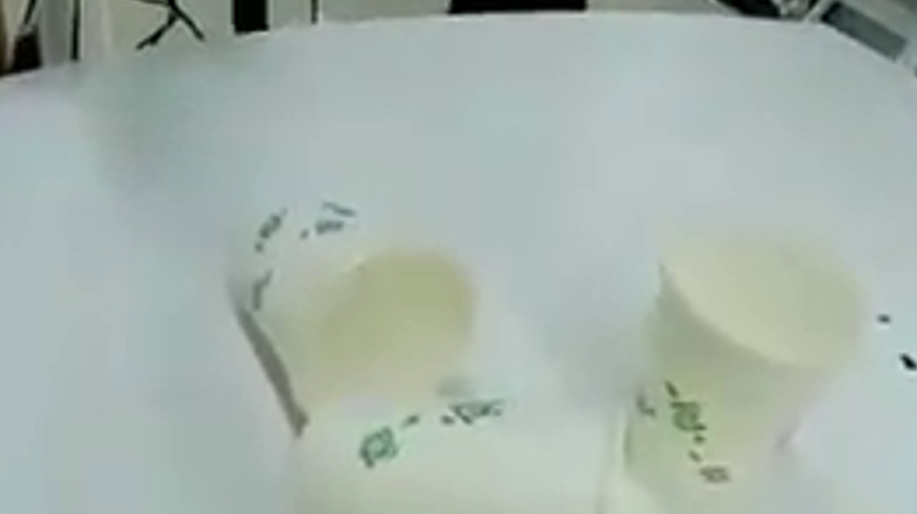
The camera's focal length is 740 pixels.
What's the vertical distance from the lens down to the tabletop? It's 8.1 inches up.
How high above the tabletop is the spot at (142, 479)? It's 0.0 inches up.
